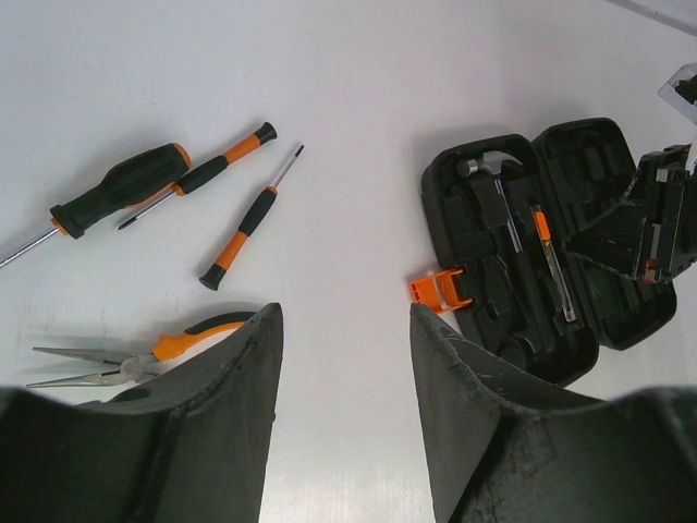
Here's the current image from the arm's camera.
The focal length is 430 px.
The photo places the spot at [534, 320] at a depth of 16.4 inches.
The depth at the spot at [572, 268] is 17.5 inches.
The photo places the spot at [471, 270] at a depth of 15.6 inches.
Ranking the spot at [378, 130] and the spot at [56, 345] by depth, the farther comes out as the spot at [378, 130].
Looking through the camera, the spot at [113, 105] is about 12.3 inches away.
